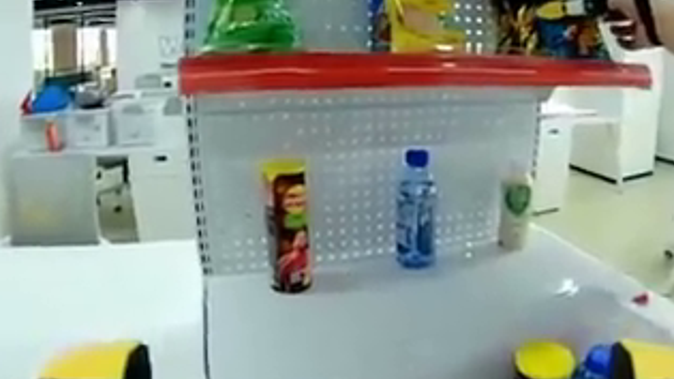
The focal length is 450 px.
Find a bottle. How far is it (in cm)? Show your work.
Pixel: (416, 202)
Edge pixels: (416, 148), (416, 266)
Size in the image = 266 − 148 = 118 px
Physical size ≈ 21.0 cm
Distance = focal length × physical size ÷ size in the image = 450 × 21.0 ÷ 118 = 80.1 cm
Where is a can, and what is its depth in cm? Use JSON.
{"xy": [544, 362], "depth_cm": 45.2}
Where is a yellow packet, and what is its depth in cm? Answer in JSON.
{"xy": [416, 11], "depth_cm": 64.7}
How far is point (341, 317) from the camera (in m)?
0.624
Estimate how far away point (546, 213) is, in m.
3.483
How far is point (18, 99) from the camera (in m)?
2.320
